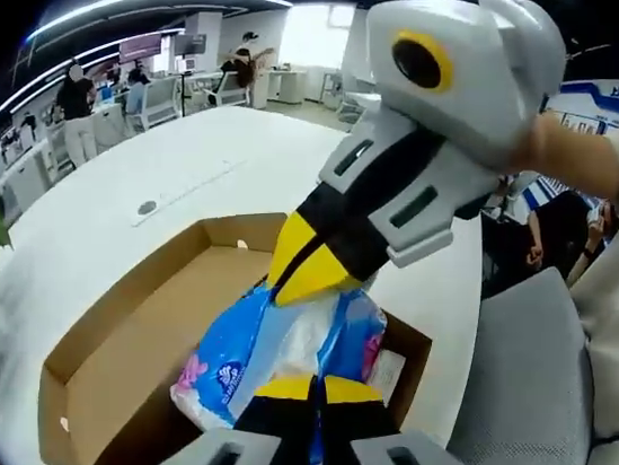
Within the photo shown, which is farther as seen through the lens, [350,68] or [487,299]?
[350,68]

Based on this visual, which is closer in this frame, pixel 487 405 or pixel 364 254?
pixel 364 254

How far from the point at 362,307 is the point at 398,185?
0.069 m

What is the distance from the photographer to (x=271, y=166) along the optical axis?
535 millimetres

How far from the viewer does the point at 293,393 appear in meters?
0.076

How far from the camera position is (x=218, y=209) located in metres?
0.397

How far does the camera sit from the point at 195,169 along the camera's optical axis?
19.60 inches

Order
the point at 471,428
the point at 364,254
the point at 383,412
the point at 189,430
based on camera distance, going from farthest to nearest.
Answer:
1. the point at 471,428
2. the point at 189,430
3. the point at 364,254
4. the point at 383,412

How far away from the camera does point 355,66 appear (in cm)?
349.0

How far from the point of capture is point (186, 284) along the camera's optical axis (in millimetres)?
230

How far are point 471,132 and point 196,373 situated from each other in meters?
0.180

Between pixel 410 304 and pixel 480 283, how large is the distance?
0.600 ft

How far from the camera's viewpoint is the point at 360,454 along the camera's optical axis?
1.56 inches

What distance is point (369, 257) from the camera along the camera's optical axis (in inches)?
3.94

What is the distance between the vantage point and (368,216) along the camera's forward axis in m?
0.106

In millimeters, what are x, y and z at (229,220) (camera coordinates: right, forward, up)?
(-93, 267, 15)

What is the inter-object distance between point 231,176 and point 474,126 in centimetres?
48.1

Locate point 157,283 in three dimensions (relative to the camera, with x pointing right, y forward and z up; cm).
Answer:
(-19.0, 24.6, -5.7)

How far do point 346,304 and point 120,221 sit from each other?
45.0 cm

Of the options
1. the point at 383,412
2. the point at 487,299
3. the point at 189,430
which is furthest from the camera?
the point at 487,299

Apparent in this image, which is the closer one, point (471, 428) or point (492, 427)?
point (492, 427)

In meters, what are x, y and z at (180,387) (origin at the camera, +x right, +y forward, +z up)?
(-0.079, 0.104, -0.089)

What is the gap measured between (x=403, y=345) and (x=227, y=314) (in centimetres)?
15.3
